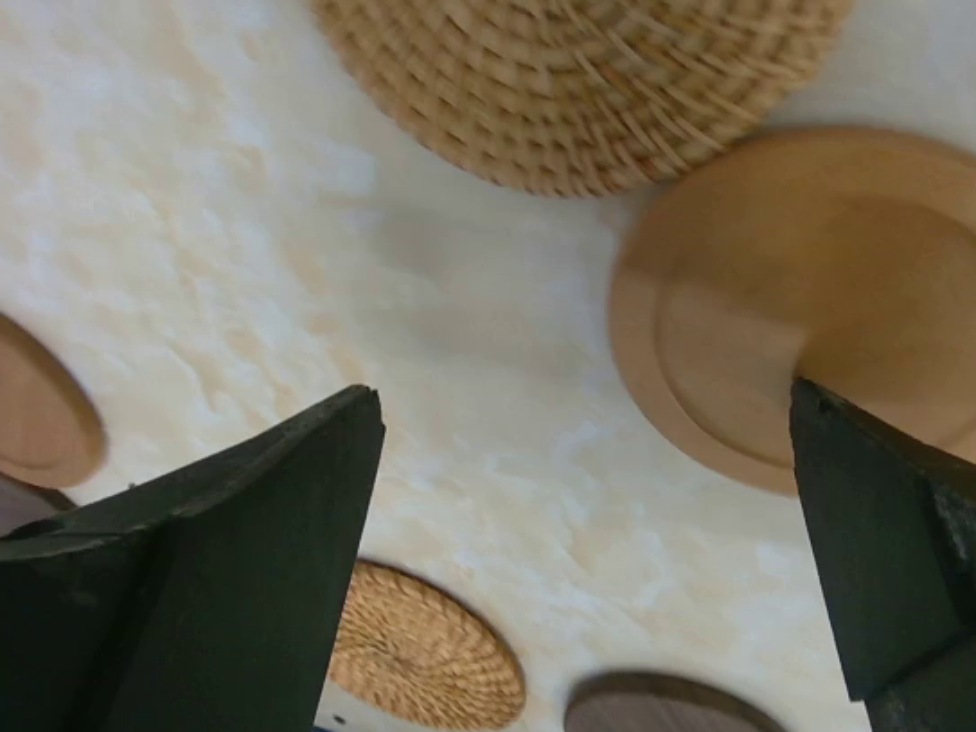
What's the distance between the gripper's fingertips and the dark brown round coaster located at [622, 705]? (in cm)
Around 15.3cm to the dark brown round coaster located at [622, 705].

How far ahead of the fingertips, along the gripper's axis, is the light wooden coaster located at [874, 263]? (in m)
About 0.012m, forward only.

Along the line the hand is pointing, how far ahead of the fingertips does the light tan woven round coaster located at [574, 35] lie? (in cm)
3.5cm ahead.

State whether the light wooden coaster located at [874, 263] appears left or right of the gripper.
It's right for the light wooden coaster located at [874, 263].

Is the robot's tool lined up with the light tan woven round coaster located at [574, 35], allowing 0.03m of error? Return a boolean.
False

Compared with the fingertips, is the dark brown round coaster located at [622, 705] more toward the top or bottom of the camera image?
The dark brown round coaster located at [622, 705] is nearer the bottom of the camera image than the fingertips.

